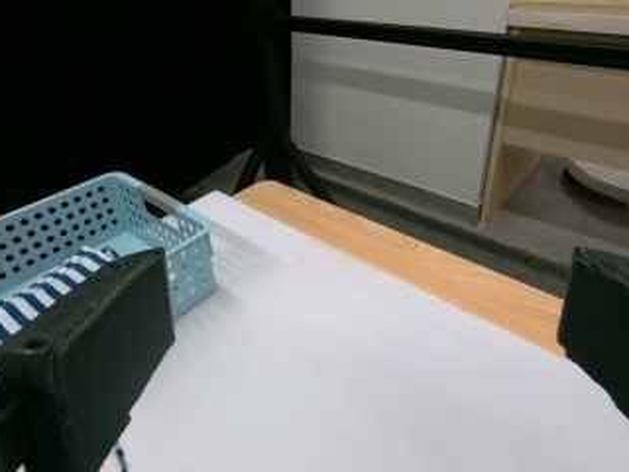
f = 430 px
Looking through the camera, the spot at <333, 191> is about 6.0 ft away.
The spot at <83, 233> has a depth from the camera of 1.7 ft.
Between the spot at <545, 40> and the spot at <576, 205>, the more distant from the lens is the spot at <576, 205>.
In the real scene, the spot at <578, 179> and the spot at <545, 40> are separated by 3.1 ft, point to point.
